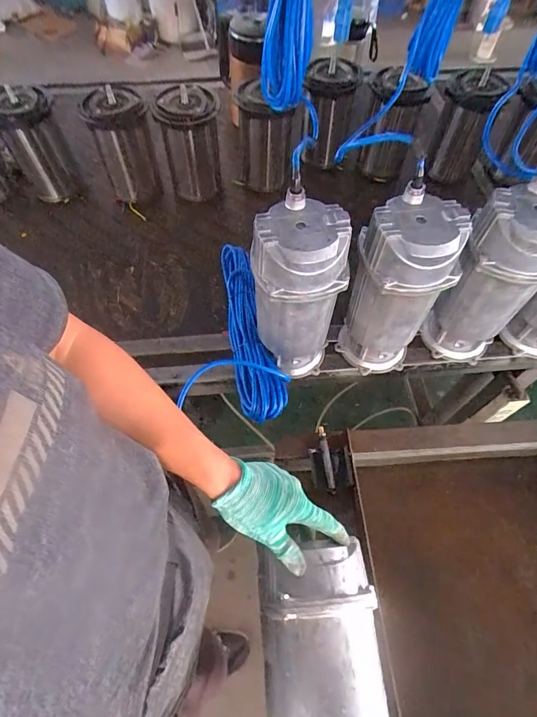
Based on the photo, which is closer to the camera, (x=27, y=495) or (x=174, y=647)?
(x=27, y=495)

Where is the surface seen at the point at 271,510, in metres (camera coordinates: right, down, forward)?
(0.003, 0.172, 0.446)

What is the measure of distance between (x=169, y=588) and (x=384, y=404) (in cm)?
122.4

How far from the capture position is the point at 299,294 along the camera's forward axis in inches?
20.61

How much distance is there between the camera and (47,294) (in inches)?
15.26

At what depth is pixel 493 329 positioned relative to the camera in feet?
2.172

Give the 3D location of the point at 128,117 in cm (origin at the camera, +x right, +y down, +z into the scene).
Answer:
(-31.3, -53.7, 88.0)

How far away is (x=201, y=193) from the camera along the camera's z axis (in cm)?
98.3

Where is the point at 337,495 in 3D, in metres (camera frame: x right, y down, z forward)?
(0.109, 0.218, 0.627)

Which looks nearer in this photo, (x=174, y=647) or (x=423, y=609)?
(x=174, y=647)

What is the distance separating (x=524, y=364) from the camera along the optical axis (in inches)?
30.44

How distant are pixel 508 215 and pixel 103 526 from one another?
22.89 inches

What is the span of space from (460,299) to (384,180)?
0.559 meters

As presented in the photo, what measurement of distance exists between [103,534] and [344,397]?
1.322 m

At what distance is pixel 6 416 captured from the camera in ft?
0.721

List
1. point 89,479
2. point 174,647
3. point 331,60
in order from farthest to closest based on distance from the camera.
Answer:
point 331,60, point 174,647, point 89,479

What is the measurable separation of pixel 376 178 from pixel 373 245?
0.649 meters

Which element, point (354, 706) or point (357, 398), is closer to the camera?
point (354, 706)

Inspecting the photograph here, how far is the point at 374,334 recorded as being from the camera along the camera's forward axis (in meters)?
0.630

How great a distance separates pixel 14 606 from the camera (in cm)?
20.4

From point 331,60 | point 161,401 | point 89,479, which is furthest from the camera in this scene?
point 331,60

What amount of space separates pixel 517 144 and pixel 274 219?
747 millimetres

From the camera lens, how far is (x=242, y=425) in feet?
4.529
